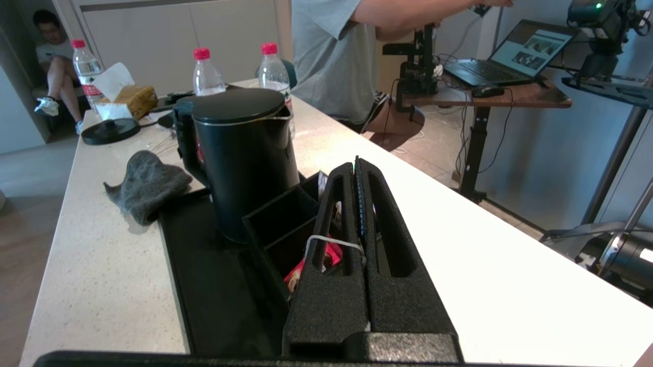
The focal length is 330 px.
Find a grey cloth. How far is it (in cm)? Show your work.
Location: (155, 181)
Endpoints: (120, 209), (167, 164)
Span in the image = sqrt((167 - 120)^2 + (209 - 164)^2) = 65 px
Real span: about 11.4 cm
Depth = focal length * real span / span in the image = 330 * 11.4 / 65 = 57.9 cm
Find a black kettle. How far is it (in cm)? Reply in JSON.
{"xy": [236, 120], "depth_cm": 37.4}
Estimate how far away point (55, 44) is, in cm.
315.2
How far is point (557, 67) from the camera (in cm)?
112.7
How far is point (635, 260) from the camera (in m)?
0.853
